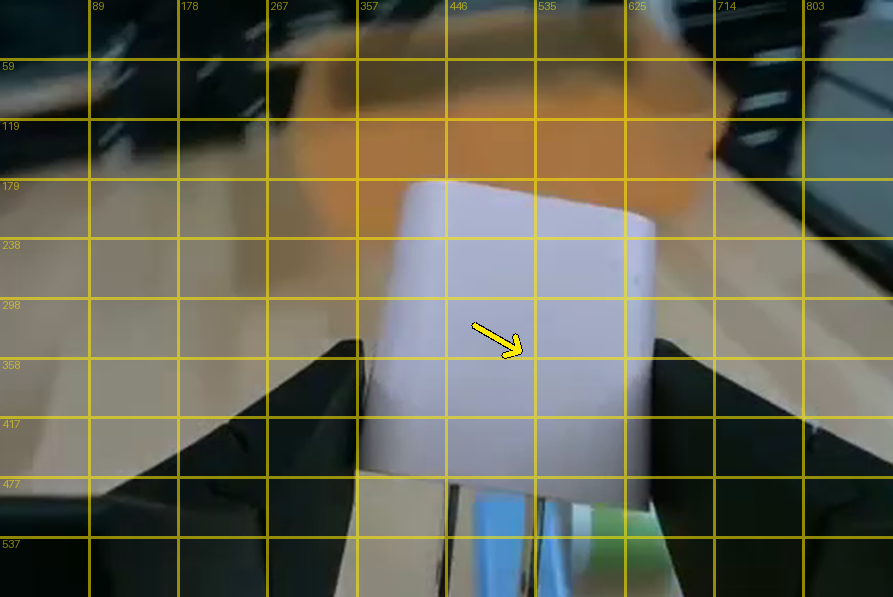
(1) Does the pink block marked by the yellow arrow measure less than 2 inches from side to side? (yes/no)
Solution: Yes
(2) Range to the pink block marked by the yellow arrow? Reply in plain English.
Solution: Maybe 3.7 inches.
